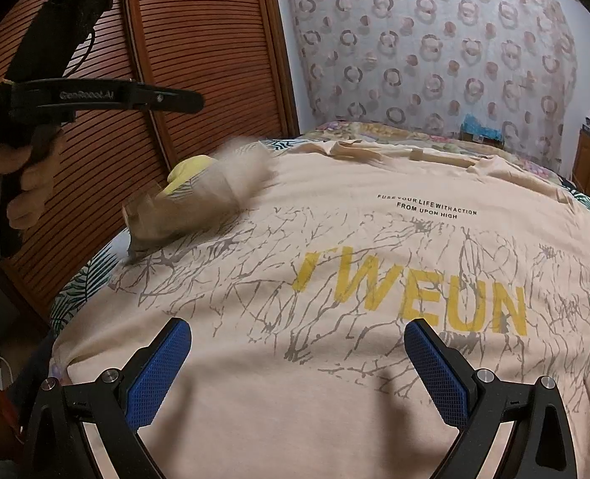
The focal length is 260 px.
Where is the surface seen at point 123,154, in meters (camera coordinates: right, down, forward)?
(-0.598, -0.301, 0.741)

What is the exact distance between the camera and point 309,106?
7.213ft

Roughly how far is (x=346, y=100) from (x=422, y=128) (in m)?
0.669

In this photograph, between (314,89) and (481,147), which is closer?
(481,147)

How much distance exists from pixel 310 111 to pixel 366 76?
2.121 feet

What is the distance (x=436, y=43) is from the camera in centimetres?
128.1

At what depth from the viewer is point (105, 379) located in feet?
0.201

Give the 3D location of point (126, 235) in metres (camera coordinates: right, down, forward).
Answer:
(-0.285, -0.008, 0.379)

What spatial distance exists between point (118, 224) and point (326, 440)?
953 mm

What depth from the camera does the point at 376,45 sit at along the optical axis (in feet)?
5.039

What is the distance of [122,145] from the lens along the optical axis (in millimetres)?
729

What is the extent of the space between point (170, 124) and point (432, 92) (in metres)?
1.770

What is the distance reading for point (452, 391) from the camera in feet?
0.211

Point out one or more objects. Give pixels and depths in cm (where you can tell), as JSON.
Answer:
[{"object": "peach T-shirt", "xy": [342, 222]}, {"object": "slatted wooden wardrobe", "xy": [199, 45], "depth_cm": 80.4}]

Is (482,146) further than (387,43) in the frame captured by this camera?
No

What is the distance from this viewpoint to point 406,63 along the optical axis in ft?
4.949

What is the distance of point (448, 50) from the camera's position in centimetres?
126.7

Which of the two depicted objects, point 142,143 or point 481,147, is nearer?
point 142,143
